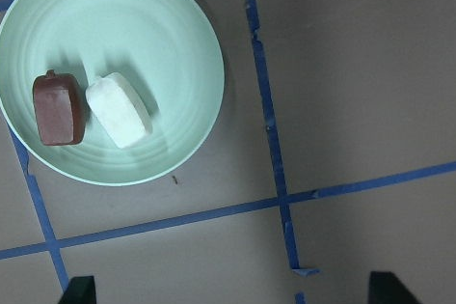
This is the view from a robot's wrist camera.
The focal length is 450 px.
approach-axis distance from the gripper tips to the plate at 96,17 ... 24.8 centimeters
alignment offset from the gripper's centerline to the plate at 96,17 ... 10.0 centimeters to the left, 12.5 centimeters up
